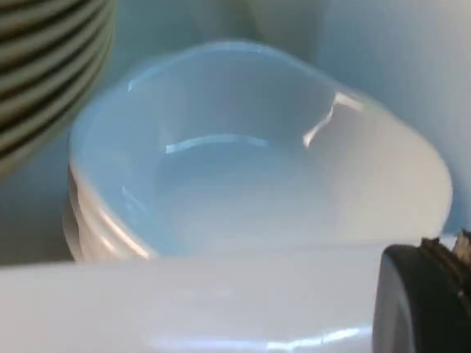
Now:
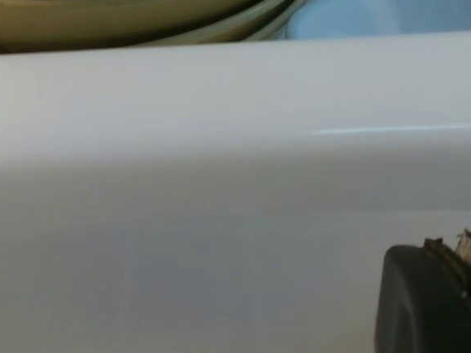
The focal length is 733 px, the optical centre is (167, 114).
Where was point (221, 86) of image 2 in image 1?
out of view
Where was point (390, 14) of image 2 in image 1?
[173, 106]
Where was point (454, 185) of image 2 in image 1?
out of view
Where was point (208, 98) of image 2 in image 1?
out of view
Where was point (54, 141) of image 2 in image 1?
out of view
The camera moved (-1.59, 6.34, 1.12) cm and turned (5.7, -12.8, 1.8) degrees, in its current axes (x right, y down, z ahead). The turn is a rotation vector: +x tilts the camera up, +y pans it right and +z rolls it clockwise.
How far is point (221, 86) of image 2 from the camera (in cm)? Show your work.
Same point in image 1: out of view, so can't triangulate
Depth by eye ~ 13.4 cm
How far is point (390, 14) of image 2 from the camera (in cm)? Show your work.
Same point in image 1: (173, 106)
Lens distortion: small
With the camera's turn undone = (173, 106) rotated by (-5.7, 12.8, -1.8) degrees = (341, 177)
Disparity in y = 177 - 14 = 163 px
Pixels from centre = 177 - 114 = 63 px
Depth = (focal length * move down - pixels from centre * move ahead) / disparity = (733 * 6.34 - 63 * 1.12) / 163 = (4647.22 - 70.56) / 163 = 4576.66 / 163 = 28.1 cm
